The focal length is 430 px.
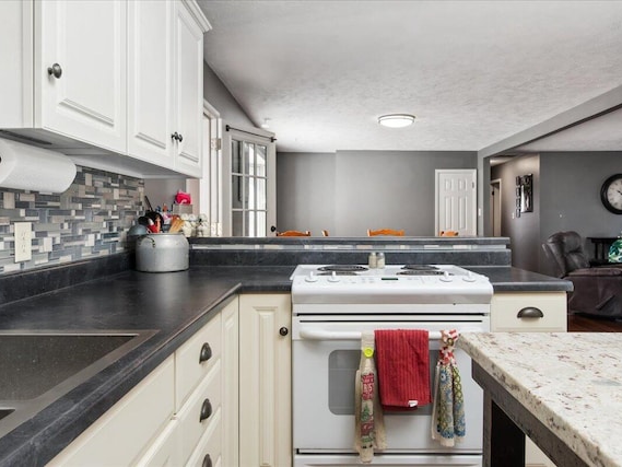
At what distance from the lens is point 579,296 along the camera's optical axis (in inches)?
199

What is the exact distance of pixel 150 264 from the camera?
6.64 feet

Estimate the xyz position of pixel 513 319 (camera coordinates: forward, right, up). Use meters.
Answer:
(1.76, 0.83, -0.35)

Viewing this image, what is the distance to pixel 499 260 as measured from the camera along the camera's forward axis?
2334 mm

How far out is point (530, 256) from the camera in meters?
7.75

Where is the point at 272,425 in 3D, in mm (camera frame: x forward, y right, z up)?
(1752, -156, -784)

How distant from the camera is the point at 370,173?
7742 millimetres

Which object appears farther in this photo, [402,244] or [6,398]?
[402,244]

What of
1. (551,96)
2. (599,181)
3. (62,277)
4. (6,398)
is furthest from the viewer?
(599,181)

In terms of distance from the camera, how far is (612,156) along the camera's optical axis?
292 inches

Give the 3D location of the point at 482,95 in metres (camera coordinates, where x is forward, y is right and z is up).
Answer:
(4.33, 1.73, 1.39)

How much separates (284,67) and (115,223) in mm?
2169

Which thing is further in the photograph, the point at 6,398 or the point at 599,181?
the point at 599,181

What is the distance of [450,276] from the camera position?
1.81m

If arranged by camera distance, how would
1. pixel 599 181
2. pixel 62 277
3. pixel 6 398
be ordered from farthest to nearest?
pixel 599 181 > pixel 62 277 > pixel 6 398

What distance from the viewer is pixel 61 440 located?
1.75ft

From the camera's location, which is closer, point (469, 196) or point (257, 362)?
point (257, 362)

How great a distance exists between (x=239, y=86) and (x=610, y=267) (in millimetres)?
4931

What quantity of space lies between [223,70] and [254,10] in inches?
45.9

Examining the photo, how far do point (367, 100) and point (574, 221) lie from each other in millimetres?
5085

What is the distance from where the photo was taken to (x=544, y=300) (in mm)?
1775

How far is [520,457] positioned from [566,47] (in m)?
3.26

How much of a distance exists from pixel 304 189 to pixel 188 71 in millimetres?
6140
